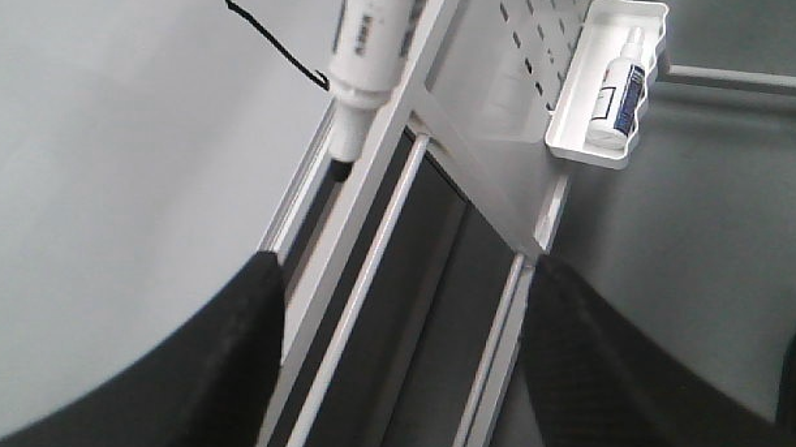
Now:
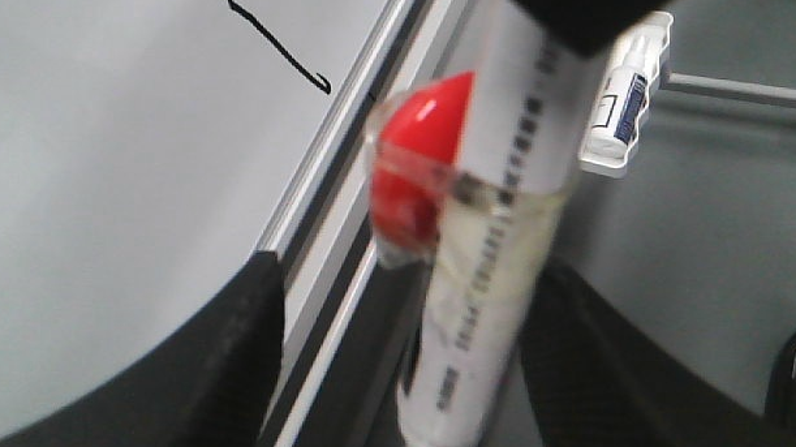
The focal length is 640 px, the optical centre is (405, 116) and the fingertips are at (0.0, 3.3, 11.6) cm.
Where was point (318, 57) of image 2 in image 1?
[316, 55]
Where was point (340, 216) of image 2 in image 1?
[339, 222]
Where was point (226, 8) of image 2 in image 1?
[224, 8]
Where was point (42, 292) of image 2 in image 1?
[54, 297]
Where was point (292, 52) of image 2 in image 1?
[291, 51]
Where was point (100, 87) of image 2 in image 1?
[106, 94]
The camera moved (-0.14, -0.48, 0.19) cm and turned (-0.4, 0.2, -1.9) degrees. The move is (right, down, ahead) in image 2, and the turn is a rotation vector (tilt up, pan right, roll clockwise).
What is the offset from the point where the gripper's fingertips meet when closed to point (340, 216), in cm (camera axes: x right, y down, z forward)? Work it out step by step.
Same point in image 1: (339, 222)
Lens distortion: small
With the camera's turn undone = (339, 222) rotated by (0.4, -0.2, 1.9) degrees = (333, 215)
Disparity in x = 333 − 340 = -7 px, too small to triangulate
Depth ≈ 37.8 cm
Right of the camera = (x − centre x) × depth ÷ focal length = (340 − 405) × 37.8 ÷ 640 = -3.8 cm
Down from the camera = (y − centre y) × depth ÷ focal length = (216 − 116) × 37.8 ÷ 640 = 5.9 cm
Offset = (right, down, depth) − fingertips = (-3.8, 5.9, 37.8) − (0.0, 3.3, 11.6) = (-3.8, 2.6, 26.2) cm
Between the fingers? no
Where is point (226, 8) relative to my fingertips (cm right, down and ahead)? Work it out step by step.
Same point in image 1: (224, 8)
Lens distortion: small, but the point shifts too little to triangulate reliably
Depth ≈ 28.2 cm
Right of the camera = (x − centre x) × depth ÷ focal length = (226 − 405) × 28.2 ÷ 640 = -7.9 cm
Down from the camera = (y − centre y) × depth ÷ focal length = (8 − 116) × 28.2 ÷ 640 = -4.8 cm
Offset = (right, down, depth) − fingertips = (-7.9, -4.8, 28.2) − (0.0, 3.3, 11.6) = (-7.9, -8.1, 16.6) cm
Between the fingers? no
